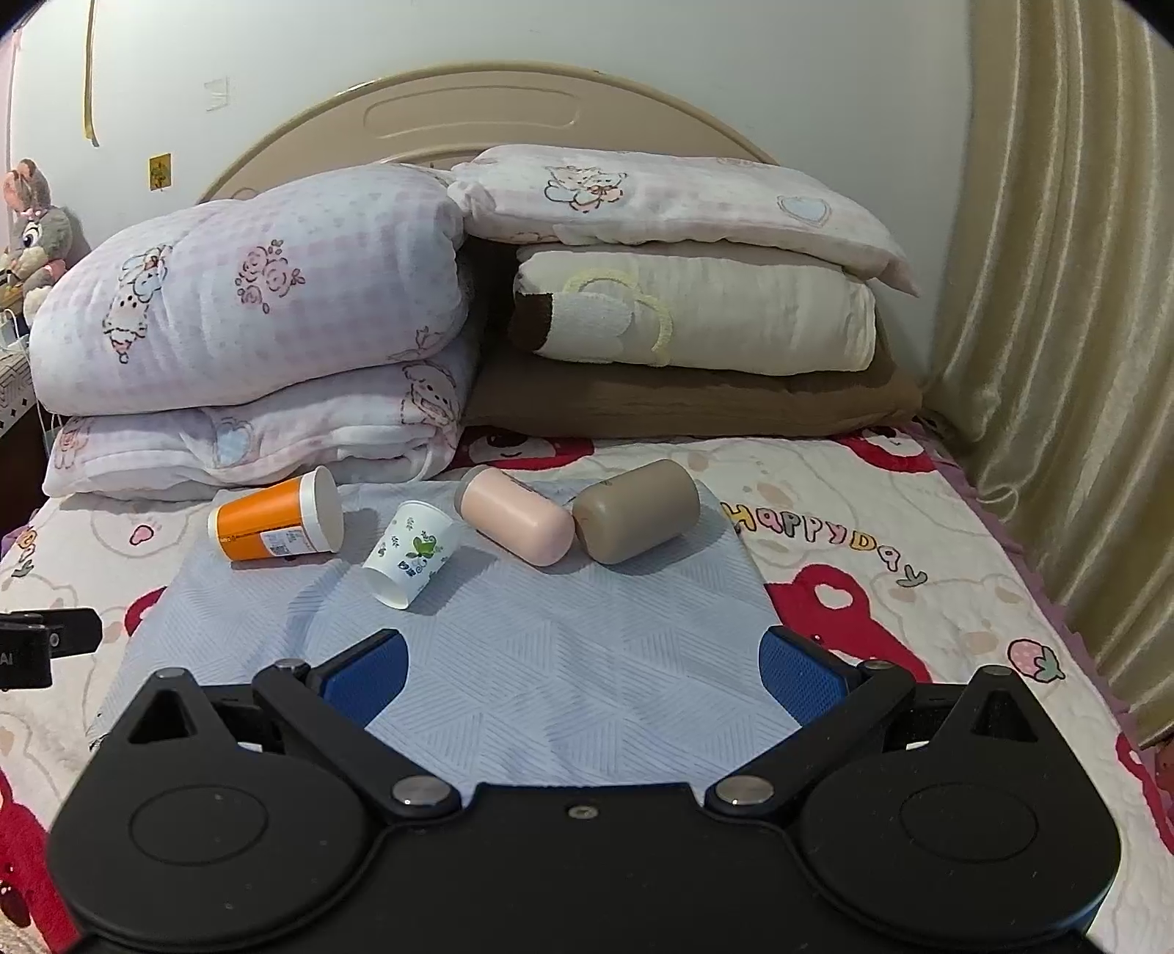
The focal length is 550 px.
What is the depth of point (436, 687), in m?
0.394
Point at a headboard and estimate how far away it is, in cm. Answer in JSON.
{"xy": [430, 117], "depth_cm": 78.0}
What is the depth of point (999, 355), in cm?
88.7
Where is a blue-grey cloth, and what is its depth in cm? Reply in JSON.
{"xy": [577, 671], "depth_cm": 41.4}
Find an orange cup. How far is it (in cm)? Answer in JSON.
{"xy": [291, 518], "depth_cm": 46.1}
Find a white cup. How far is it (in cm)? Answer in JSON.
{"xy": [422, 534], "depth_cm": 45.4}
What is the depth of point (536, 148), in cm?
71.5
